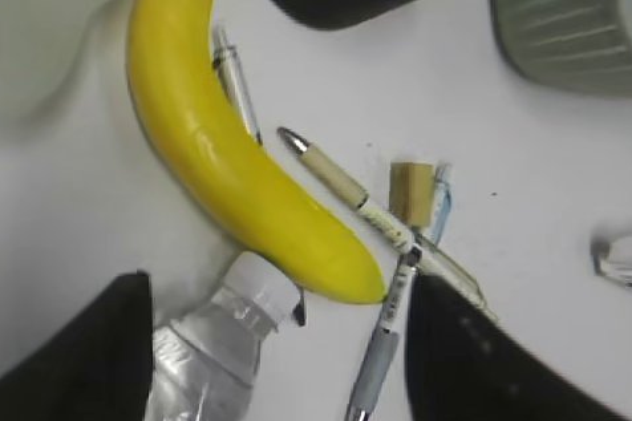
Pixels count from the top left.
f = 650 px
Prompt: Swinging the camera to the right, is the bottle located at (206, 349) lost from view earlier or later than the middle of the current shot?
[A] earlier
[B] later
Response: [A] earlier

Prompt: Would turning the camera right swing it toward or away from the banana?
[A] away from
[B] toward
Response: [A] away from

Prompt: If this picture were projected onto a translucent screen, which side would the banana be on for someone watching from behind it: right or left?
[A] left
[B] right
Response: [B] right

